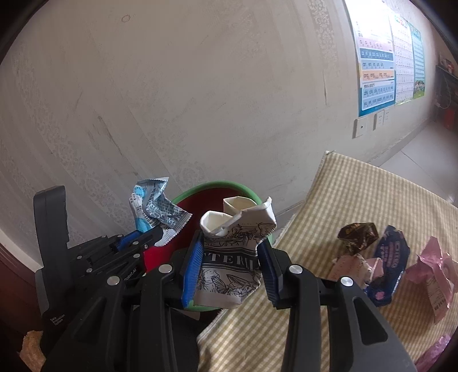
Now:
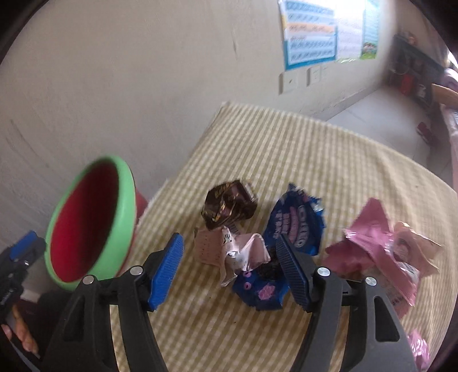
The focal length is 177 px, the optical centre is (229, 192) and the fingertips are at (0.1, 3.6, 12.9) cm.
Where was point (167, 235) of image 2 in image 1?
[302, 261]
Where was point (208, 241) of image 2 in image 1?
[344, 264]
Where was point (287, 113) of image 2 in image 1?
[376, 167]
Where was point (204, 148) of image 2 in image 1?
[323, 192]
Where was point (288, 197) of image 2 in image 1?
[389, 235]
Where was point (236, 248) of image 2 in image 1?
[370, 267]
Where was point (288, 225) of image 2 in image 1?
[387, 254]
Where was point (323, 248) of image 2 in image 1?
[406, 268]
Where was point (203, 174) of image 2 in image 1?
[326, 214]
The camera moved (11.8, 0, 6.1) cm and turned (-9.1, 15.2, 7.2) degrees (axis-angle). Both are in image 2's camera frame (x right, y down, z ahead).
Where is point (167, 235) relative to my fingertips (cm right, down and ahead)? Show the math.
Match in image 1: (302, 261)
Lens distortion: too large to triangulate
Estimated depth ≈ 18.7 cm
Right of the camera ≈ -7.0 cm
Down from the camera ≈ 4.8 cm
Offset = (right, down, depth) - fingertips = (-7.0, 4.8, 18.7) - (0.1, 3.6, 12.9) = (-7.1, 1.2, 5.8) cm
Is that point where the fingertips would close? no
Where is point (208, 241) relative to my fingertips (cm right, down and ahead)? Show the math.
Match in image 1: (344, 264)
Lens distortion: too large to triangulate
Estimated depth ≈ 14.5 cm
Right of the camera ≈ -1.8 cm
Down from the camera ≈ 4.2 cm
Offset = (right, down, depth) - fingertips = (-1.8, 4.2, 14.5) - (0.1, 3.6, 12.9) = (-1.9, 0.6, 1.6) cm
Is that point where the fingertips would close? maybe
